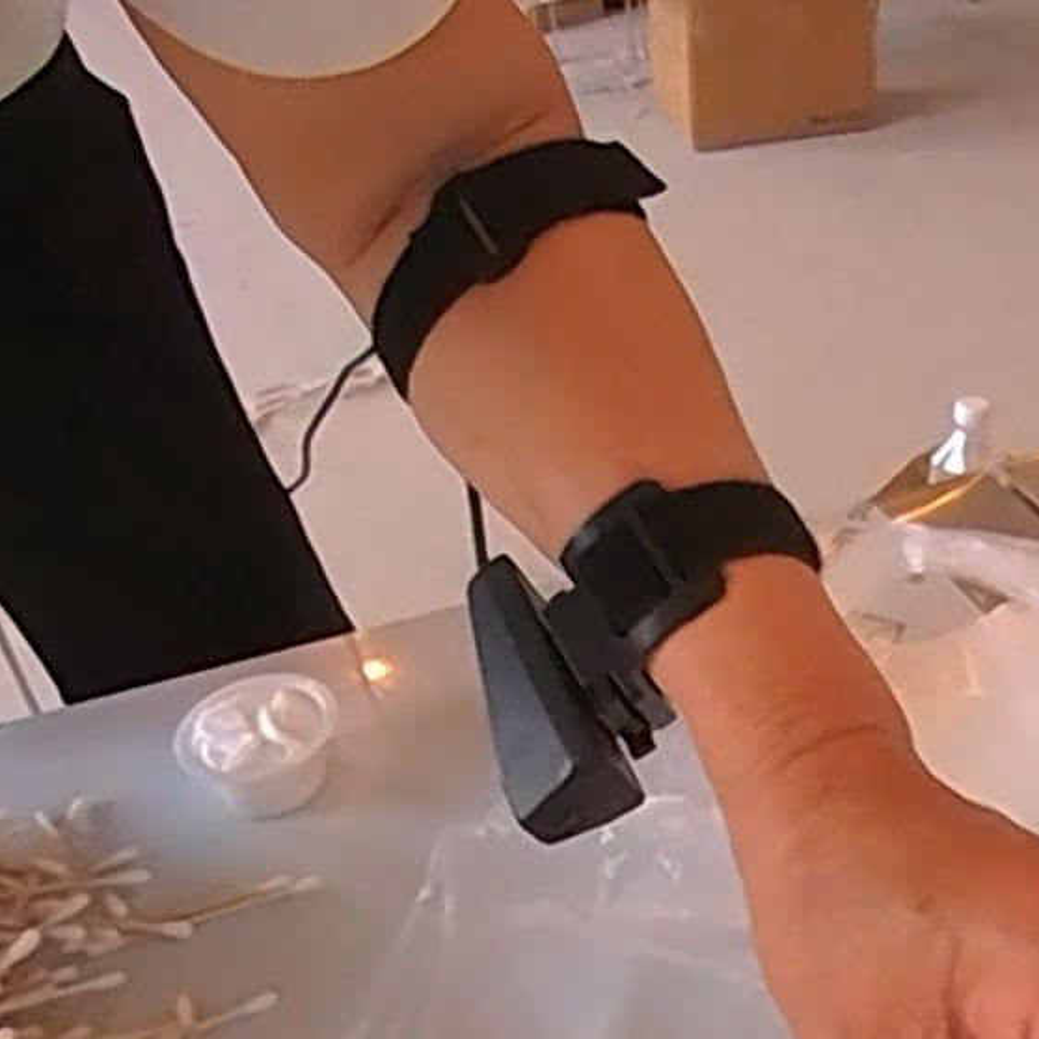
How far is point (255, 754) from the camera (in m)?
0.443
